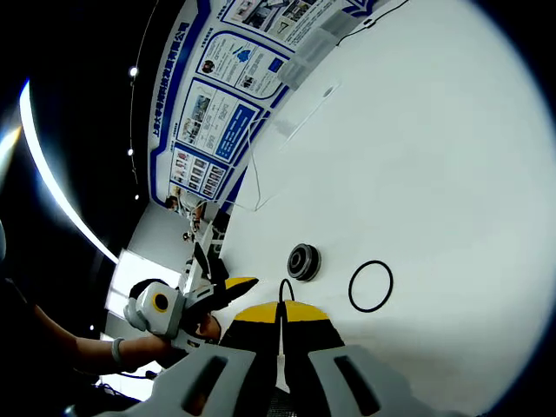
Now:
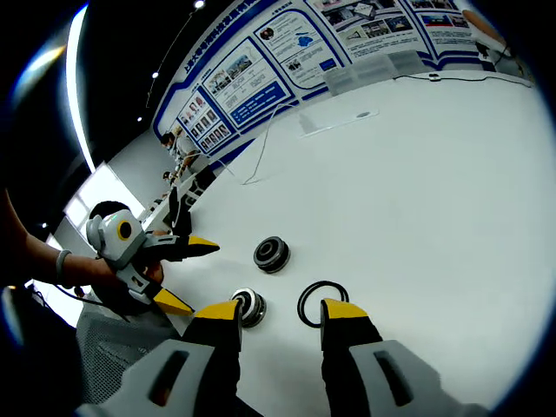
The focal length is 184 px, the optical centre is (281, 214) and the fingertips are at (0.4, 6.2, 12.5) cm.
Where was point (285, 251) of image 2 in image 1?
[314, 253]
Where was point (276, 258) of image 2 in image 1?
[308, 263]
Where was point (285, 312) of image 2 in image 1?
[339, 310]
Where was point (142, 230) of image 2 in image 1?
[179, 294]
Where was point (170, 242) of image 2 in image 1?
[209, 294]
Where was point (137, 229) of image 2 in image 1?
[173, 296]
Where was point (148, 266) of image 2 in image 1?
[200, 322]
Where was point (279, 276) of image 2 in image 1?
[319, 279]
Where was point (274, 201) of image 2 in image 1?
[286, 212]
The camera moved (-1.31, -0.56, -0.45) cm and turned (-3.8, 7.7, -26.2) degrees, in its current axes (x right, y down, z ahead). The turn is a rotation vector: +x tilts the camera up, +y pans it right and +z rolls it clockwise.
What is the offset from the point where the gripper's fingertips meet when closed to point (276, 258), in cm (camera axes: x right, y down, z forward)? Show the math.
In image 1: (308, 263)
Lens distortion: small
Corrected for the turn = (308, 263) rotated by (3.8, -7.7, 26.2) degrees = (263, 252)
Shift in x = 263 - 276 = -13 px
Pixels from centre = 263 - 281 = -18 px
Depth = (focal length · move right - pixels from centre · move ahead) / shift = (184 · (-1.31) - (-18) · (-0.45)) / (-13) = (-241.04 - 8.1) / (-13) = -249.14 / (-13) = 19.2 cm
Right of the camera = (x - centre x) · depth / focal length = (276 - 281) · 19.2 / 184 = -0.5 cm
Down from the camera = (y - centre y) · depth / focal length = (258 - 214) · 19.2 / 184 = 4.6 cm
From the fingertips = (right, down, depth) - fingertips = (-0.5, 4.6, 19.2) - (0.4, 6.2, 12.5) = (-0.9, -1.6, 6.7) cm
Between the fingers? no
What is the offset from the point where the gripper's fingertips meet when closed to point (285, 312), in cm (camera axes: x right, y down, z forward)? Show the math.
In image 1: (339, 310)
Lens distortion: too large to triangulate
Depth ≈ 15.8 cm
Right of the camera ≈ 0.4 cm
Down from the camera ≈ 9.3 cm
From the fingertips = (right, down, depth) - fingertips = (0.4, 9.3, 15.8) - (0.4, 6.2, 12.5) = (0.0, 3.1, 3.3) cm
Between the fingers? no
